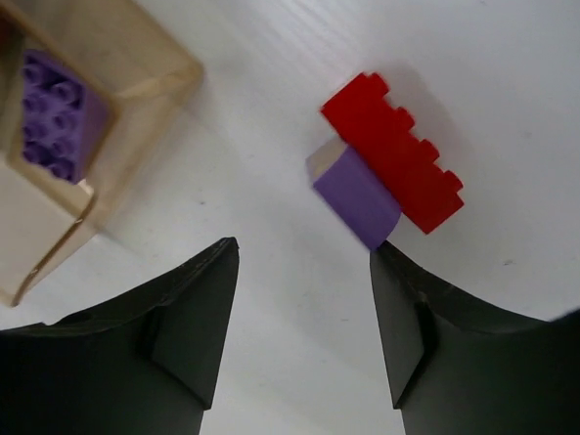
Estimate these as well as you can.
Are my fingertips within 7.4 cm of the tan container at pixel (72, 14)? no
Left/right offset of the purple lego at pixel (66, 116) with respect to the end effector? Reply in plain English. The horizontal offset in the image from the tool tip to the purple lego at pixel (66, 116) is 11 cm left.
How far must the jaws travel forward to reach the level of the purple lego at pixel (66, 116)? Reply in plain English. The approach depth from the fingertips to the purple lego at pixel (66, 116) is about 6 cm.
